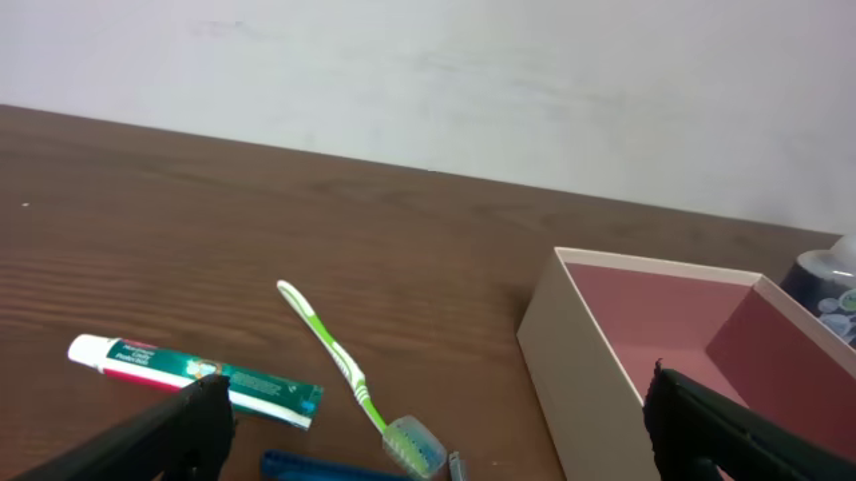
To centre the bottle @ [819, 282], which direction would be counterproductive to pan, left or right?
Left
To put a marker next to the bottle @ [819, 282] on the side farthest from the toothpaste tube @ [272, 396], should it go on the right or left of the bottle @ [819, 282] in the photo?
Right
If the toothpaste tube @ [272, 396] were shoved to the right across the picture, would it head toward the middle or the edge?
The middle
